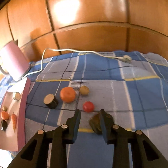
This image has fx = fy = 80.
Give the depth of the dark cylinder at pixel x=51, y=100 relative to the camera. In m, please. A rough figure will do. 0.18
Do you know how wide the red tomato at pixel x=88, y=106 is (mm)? 26
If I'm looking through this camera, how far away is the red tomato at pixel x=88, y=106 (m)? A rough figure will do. 0.17
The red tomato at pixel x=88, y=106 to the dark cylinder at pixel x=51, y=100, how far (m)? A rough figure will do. 0.10
